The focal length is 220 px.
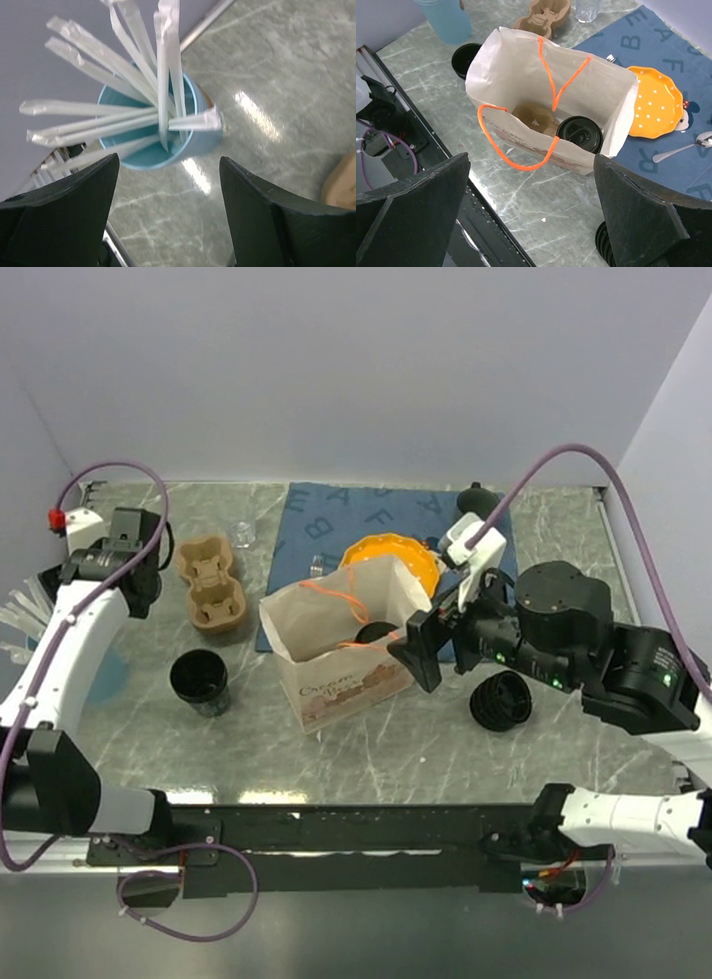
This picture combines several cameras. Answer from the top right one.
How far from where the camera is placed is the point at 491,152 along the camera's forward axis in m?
0.54

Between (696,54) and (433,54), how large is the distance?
74.4 centimetres

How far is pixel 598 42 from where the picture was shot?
61.8cm

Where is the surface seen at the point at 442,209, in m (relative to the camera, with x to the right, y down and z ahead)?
(-0.048, 0.039, 0.111)

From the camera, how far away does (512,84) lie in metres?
0.42

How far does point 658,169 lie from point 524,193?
316 mm

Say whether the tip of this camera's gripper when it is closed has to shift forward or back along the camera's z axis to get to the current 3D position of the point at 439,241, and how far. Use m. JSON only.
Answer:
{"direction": "back", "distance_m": 0.042}

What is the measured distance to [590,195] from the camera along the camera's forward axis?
1.630 ft

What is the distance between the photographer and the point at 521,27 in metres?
0.59

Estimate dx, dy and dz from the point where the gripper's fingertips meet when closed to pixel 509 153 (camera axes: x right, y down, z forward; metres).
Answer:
(-0.064, 0.033, 0.387)

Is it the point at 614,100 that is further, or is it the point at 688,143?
the point at 688,143

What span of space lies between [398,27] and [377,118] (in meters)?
0.38

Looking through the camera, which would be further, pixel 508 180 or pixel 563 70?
pixel 508 180

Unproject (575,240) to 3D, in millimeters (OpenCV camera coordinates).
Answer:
(81, 234, 469)

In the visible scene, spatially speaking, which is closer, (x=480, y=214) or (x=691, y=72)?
(x=480, y=214)

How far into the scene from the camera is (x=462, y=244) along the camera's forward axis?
47.1 cm

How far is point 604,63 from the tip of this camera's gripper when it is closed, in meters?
0.20

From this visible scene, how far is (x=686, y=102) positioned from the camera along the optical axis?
0.55 metres

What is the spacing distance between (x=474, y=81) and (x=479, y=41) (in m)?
0.40

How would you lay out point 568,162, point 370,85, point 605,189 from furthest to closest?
point 370,85 → point 568,162 → point 605,189

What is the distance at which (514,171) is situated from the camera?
1.712 feet

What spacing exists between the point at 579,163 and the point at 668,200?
0.26 m

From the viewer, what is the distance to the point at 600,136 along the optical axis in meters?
0.41

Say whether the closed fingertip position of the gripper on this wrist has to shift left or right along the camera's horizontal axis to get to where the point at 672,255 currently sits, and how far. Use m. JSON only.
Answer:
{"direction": "right", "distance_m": 0.047}

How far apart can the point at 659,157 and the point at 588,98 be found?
25.5 cm

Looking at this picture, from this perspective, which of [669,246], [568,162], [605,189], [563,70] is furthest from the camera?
[568,162]

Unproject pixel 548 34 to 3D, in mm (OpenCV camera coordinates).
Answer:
(27, -252, 564)
